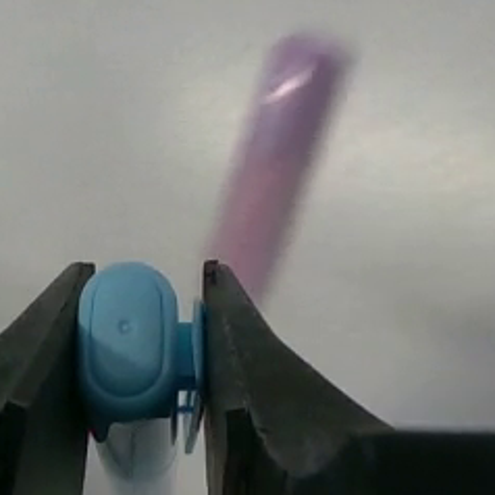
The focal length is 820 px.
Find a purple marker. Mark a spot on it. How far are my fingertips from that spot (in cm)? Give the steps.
Where the fingertips would meet: at (148, 286), depth: about 14.9 cm
Purple marker: at (302, 71), depth: about 30.0 cm
Forward = object depth - fingertip depth = 30.0 - 14.9 = 15.1 cm
Right of the fingertips: about 5.1 cm
Down from the fingertips: about -5.9 cm
Distance = sqrt(forward^2 + right^2 + down^2) = sqrt(15.1^2 + 5.1^2 + (-5.9)^2) = 17.0 cm
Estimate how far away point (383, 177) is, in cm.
28.3
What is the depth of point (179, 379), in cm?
11.9
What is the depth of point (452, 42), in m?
0.274
